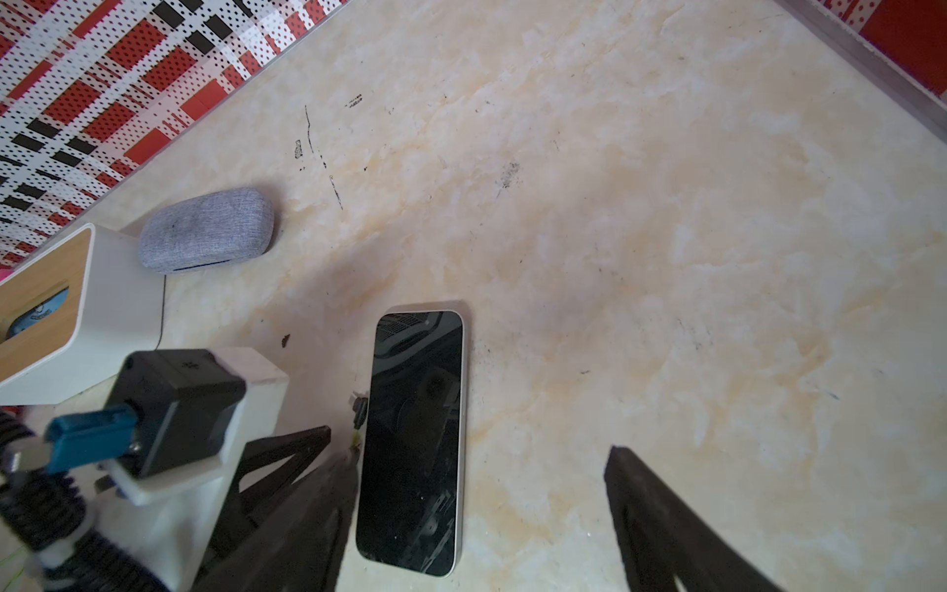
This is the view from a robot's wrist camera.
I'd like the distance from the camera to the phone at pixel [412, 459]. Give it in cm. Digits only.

21.6

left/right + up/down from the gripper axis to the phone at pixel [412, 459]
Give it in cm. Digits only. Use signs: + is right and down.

-4.4, 10.1

